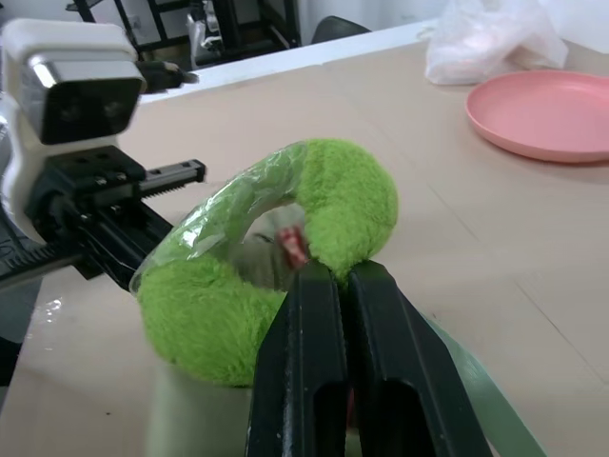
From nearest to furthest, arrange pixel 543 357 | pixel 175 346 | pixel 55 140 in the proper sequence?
pixel 175 346, pixel 55 140, pixel 543 357

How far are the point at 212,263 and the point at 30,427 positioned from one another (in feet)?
0.807

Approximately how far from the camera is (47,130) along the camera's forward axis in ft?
0.479

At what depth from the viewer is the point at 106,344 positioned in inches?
11.14

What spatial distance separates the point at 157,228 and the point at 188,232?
6.9 cm

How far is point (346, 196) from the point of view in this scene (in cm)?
9.9

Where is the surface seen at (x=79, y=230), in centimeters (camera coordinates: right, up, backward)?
(-9.4, -0.1, -15.9)

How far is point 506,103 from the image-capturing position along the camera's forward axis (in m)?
0.473

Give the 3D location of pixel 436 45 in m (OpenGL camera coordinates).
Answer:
(0.216, 0.291, -0.589)

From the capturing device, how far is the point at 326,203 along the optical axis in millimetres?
100

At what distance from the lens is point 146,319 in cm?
9.5

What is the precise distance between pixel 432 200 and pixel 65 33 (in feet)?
1.027

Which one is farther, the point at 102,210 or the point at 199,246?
the point at 102,210

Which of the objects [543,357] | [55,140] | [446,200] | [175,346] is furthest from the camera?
[446,200]

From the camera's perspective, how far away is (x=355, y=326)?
74 mm

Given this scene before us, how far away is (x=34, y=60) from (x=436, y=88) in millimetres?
512

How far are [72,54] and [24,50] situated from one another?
0.015 m

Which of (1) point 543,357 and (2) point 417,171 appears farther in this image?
(2) point 417,171

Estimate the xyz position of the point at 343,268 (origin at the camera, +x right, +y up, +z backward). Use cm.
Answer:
(1.0, -1.0, -9.1)

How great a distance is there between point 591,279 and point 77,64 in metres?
0.342

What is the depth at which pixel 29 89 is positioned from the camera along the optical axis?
0.135 metres

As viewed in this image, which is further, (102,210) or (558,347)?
(558,347)

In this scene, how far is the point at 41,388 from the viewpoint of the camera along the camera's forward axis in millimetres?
263
